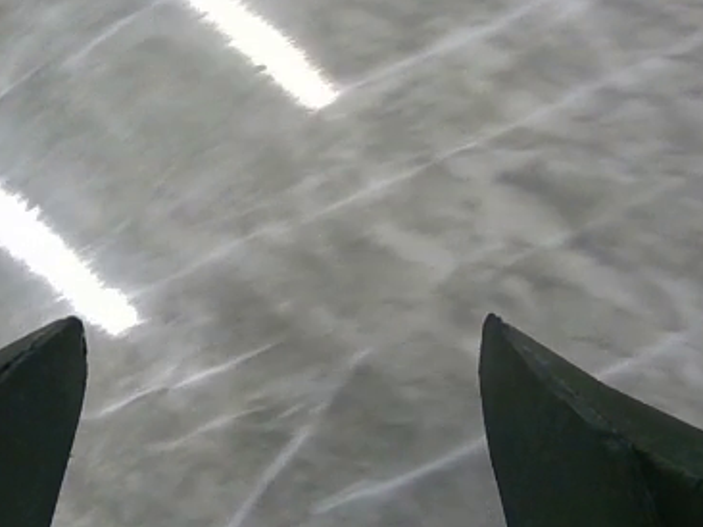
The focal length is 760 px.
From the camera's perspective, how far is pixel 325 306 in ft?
0.713

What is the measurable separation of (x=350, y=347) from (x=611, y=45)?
0.375 feet

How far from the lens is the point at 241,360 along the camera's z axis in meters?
0.217

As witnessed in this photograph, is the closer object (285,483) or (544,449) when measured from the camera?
(544,449)

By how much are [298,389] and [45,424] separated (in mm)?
100

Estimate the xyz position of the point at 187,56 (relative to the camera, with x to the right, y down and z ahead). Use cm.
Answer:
(-4.7, -5.9, 21.4)

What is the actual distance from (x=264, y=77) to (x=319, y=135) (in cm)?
2.3

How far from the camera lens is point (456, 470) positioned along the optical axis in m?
0.220

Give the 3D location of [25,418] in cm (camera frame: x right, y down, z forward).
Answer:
(-5.1, 2.4, 11.7)

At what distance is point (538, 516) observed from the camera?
4.47 inches

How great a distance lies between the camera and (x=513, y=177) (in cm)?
21.9

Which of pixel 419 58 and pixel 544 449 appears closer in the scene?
pixel 544 449

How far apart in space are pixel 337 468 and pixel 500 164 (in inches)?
3.89

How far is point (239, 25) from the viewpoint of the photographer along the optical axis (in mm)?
214

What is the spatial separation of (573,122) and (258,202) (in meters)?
0.093

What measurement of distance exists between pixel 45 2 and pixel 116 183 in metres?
0.057

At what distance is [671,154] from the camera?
221 millimetres

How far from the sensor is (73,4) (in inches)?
8.34

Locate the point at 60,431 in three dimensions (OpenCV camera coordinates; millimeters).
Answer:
(-52, 30, 133)

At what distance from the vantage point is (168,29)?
21.3 centimetres
